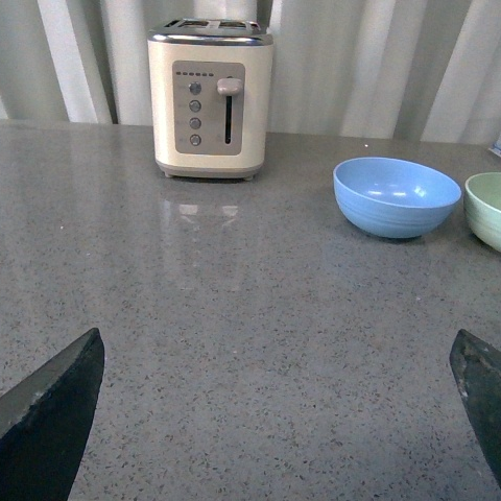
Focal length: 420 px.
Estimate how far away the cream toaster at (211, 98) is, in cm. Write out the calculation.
Physical span ≈ 14.3 cm
Endpoints: (151, 97), (268, 99)
Span in the image = √((268 − 151)² + (99 − 97)²) = 117 px
Distance from the camera = focal length × physical span ÷ span in the image = 420 × 14.3 ÷ 117 = 51.3 cm
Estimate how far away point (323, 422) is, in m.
0.259
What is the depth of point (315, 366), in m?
0.298
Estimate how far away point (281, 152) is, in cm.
68.9
